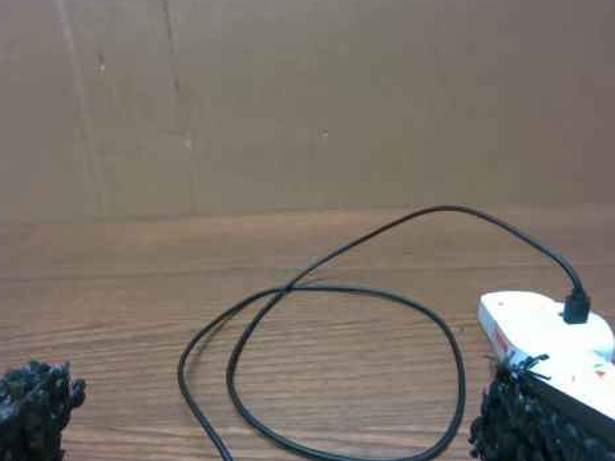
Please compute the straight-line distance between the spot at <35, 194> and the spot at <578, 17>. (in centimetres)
77.4 centimetres
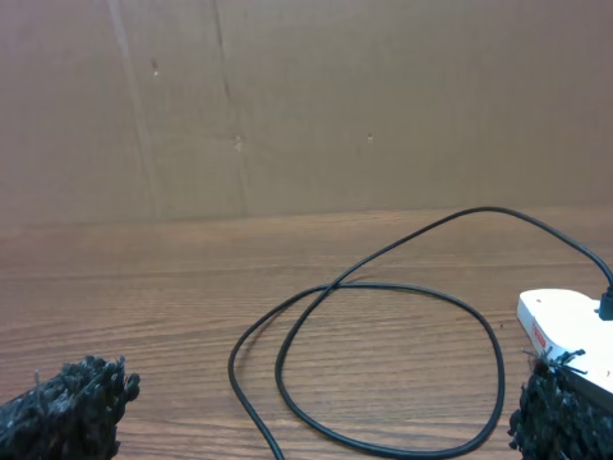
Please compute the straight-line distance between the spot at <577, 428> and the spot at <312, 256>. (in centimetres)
45.2 centimetres
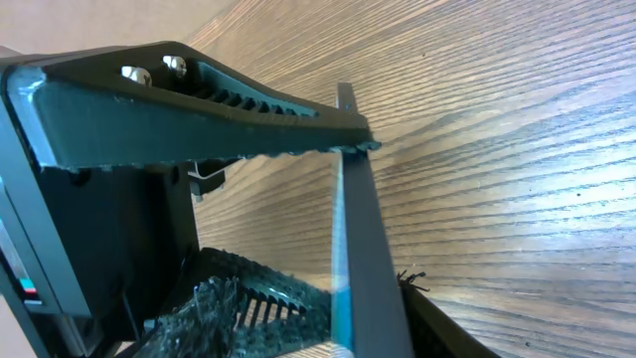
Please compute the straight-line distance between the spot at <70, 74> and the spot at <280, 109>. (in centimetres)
5.3 centimetres
